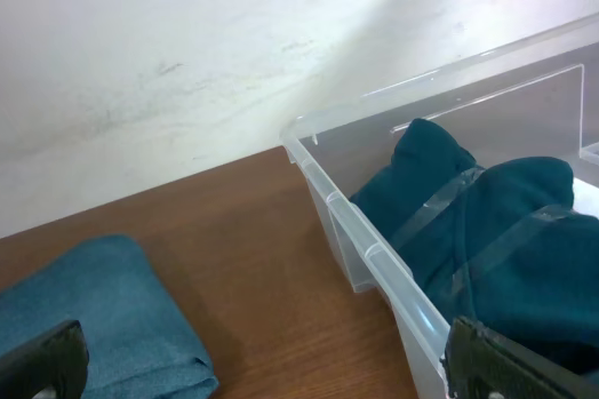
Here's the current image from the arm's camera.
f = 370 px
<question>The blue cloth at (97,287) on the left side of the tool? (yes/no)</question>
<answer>Yes.</answer>
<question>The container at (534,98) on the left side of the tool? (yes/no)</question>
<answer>No.</answer>
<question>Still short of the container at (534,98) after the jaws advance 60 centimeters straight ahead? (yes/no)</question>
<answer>No.</answer>
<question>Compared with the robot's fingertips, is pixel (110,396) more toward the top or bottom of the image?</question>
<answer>Bottom.</answer>
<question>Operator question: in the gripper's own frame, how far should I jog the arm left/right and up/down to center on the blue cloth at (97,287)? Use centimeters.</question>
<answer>Left 15.4 centimeters, down 13.9 centimeters.</answer>
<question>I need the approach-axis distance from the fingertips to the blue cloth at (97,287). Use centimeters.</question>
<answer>19.4 centimeters.</answer>
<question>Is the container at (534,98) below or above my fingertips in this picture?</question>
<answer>Above.</answer>
